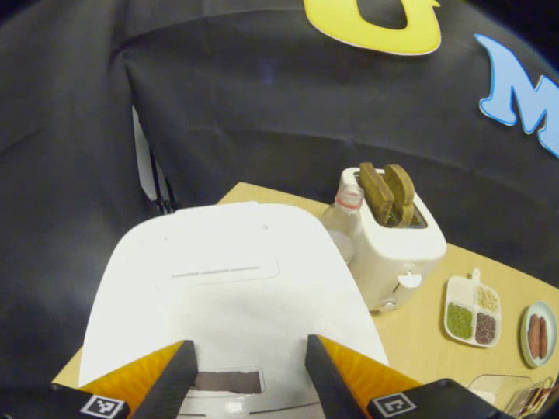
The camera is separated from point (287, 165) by 18 in.
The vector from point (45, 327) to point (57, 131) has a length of 23 in.
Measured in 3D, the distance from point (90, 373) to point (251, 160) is 17 in.
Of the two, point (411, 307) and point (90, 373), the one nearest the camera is point (90, 373).
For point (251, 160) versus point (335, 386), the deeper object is point (251, 160).
